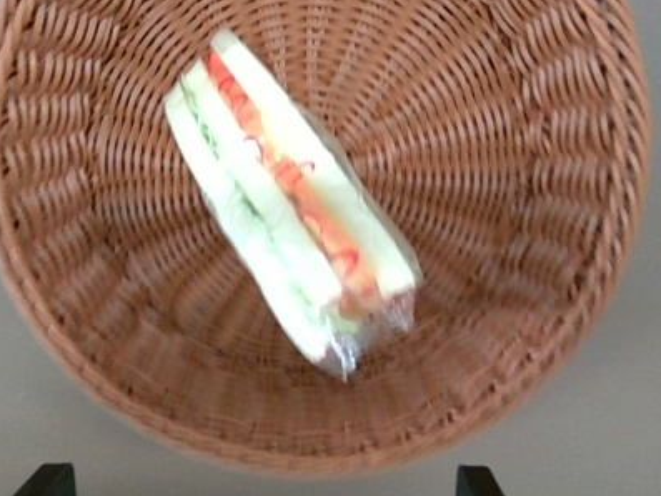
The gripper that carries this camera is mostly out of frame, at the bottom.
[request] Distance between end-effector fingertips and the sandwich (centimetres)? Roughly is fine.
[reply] Looks like 11 cm.
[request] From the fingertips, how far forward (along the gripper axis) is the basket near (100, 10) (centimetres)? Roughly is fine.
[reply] Something like 15 cm.
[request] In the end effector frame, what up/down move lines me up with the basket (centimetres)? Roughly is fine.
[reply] Offset is 14 cm up.
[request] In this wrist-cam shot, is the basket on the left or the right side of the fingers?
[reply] The basket? left.
